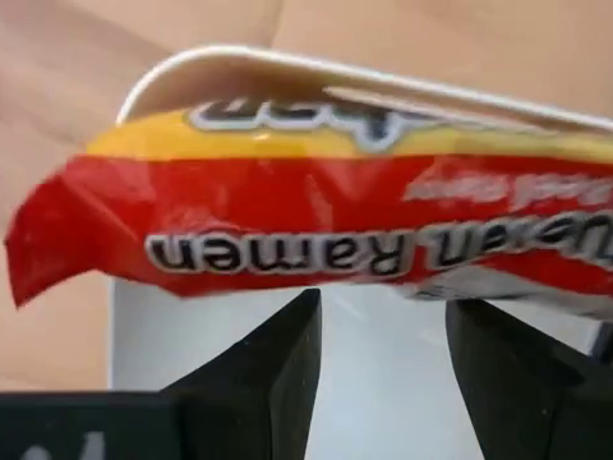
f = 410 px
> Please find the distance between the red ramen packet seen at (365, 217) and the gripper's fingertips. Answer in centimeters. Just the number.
5.5
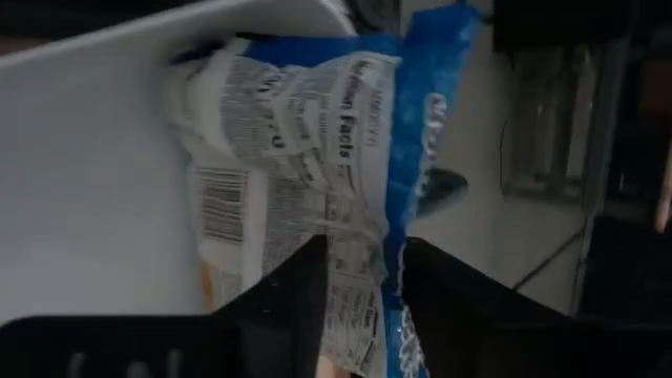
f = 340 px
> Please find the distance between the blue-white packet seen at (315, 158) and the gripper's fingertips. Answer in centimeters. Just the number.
3.4
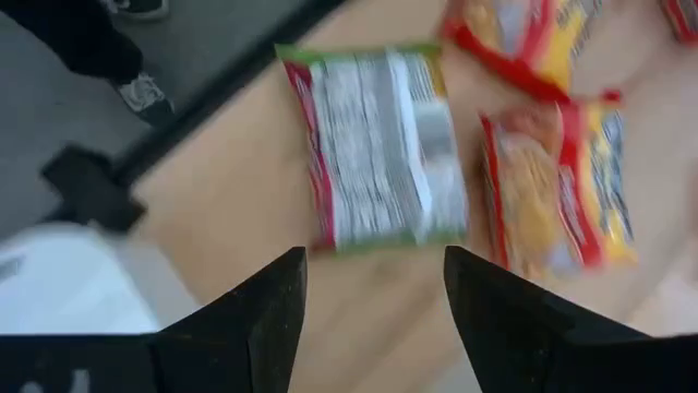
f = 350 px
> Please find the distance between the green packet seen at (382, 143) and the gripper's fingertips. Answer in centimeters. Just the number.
11.3
